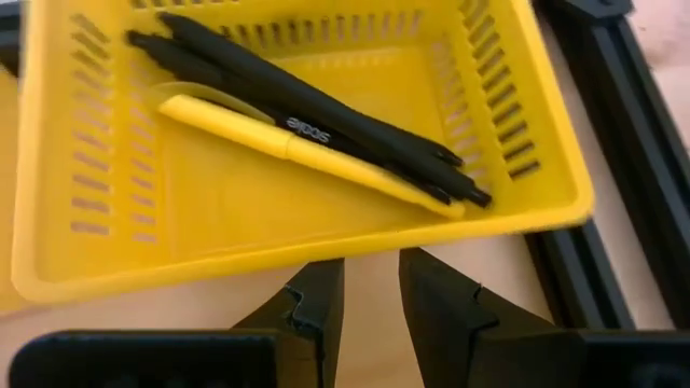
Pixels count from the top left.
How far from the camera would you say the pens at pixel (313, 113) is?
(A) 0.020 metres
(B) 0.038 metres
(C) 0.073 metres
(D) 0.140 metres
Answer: D
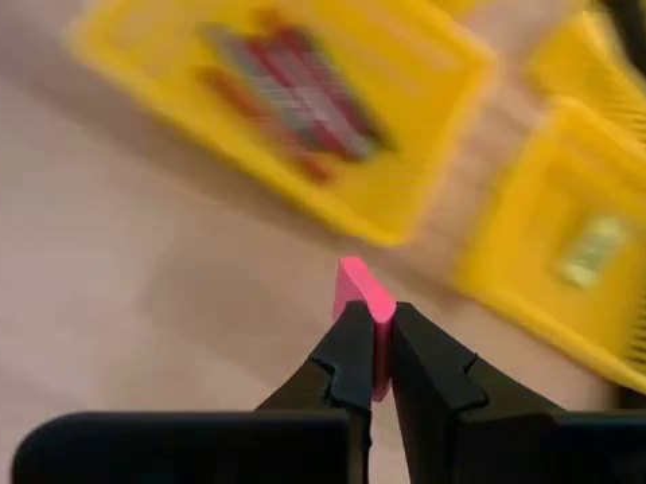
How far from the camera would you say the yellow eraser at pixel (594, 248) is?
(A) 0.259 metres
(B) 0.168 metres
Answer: A
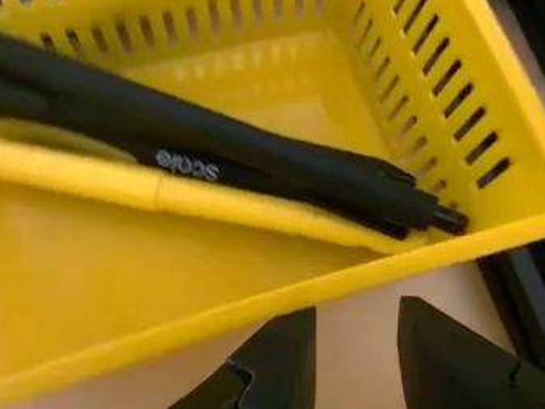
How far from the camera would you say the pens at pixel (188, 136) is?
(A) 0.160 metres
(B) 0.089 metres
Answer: A
